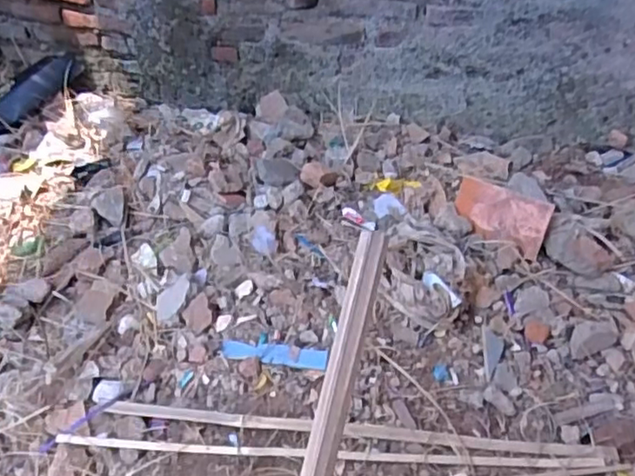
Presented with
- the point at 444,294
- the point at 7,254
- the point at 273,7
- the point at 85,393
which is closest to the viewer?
the point at 85,393

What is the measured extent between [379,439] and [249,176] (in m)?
0.685

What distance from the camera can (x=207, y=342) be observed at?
112.3 centimetres

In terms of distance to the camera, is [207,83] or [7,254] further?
[207,83]

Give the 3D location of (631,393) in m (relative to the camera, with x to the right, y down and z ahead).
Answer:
(0.550, 0.272, 1.075)

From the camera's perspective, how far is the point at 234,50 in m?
1.554

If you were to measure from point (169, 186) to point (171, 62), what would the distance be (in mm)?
390

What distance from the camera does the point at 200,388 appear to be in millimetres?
1069

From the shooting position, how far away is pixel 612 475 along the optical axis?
3.172ft

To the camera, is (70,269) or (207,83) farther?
(207,83)

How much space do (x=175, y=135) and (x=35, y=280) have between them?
519 millimetres

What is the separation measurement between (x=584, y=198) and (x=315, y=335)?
2.250 ft

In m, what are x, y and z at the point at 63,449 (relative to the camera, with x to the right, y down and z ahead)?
(-0.392, 0.328, 0.948)

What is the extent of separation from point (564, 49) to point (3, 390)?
135.9 centimetres

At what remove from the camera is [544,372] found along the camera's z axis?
1.108m

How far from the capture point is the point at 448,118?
1.567 metres

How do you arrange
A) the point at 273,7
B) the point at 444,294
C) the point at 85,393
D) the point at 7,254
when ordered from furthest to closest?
the point at 273,7
the point at 7,254
the point at 444,294
the point at 85,393

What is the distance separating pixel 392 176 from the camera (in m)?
1.447

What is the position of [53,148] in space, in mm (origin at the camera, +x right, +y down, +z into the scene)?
(-654, -223, 1518)

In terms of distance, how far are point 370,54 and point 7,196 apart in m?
0.908

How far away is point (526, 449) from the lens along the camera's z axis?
100.1 cm

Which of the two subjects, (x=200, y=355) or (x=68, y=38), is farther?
(x=68, y=38)

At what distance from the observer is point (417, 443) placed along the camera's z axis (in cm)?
100.3
